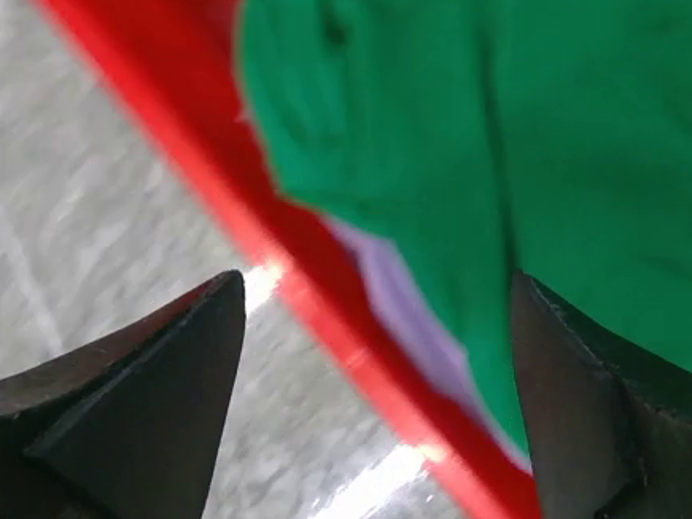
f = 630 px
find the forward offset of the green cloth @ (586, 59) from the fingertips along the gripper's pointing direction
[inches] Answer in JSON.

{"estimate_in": 3.1}

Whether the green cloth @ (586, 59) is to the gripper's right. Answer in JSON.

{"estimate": true}

